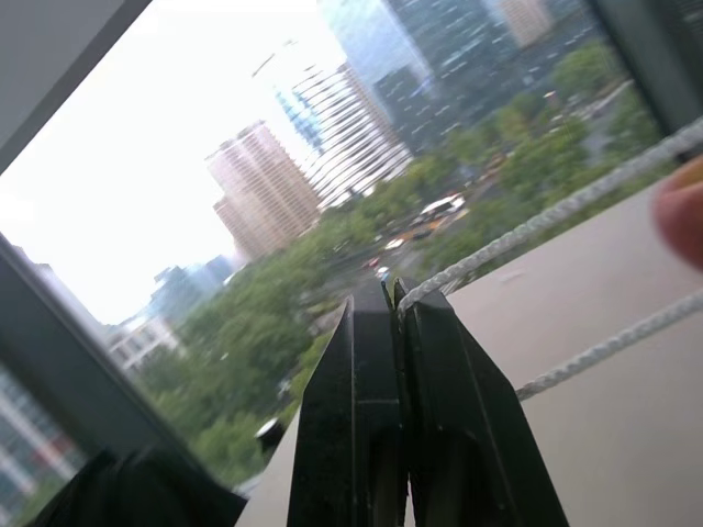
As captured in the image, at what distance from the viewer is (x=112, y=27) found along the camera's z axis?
102.3cm

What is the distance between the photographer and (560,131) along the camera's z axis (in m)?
0.969

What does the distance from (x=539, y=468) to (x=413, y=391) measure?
0.020 meters

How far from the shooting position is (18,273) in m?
1.266

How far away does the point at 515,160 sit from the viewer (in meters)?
0.998

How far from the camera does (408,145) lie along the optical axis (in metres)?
1.021

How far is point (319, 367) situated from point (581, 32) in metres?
1.091

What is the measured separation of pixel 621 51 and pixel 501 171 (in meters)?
0.335

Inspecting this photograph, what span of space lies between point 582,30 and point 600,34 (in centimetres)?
3.8

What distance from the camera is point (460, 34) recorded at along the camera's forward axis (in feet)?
3.089

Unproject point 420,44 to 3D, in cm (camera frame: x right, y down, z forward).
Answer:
(15.1, -48.5, 95.9)

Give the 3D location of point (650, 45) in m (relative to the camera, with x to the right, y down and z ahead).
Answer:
(0.581, -0.426, 0.842)

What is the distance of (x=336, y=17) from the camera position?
96.4 cm

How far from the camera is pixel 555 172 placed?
0.996 meters

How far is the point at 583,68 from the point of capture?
92.6 cm

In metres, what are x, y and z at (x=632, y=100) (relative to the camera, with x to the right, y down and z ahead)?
(0.606, -0.355, 0.936)

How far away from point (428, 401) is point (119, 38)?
1.263m
